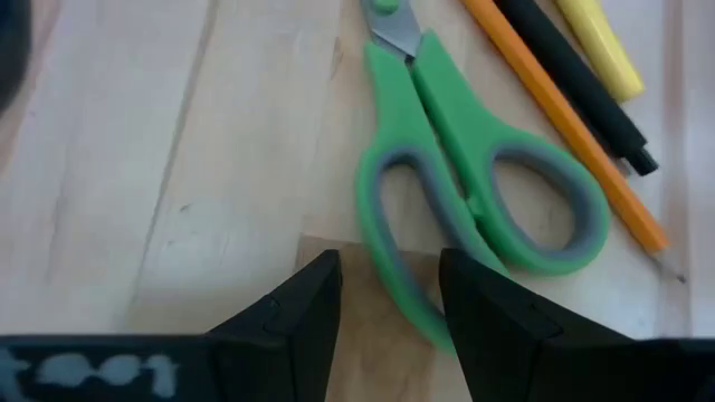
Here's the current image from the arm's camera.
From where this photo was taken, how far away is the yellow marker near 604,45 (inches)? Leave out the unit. 4.8
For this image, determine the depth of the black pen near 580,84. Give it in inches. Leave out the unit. 4.7
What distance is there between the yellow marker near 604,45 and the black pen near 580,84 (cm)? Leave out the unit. 1.8
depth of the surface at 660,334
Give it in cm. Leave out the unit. 11.4
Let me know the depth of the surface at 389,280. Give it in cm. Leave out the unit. 9.8
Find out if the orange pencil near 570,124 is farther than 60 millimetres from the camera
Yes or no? yes
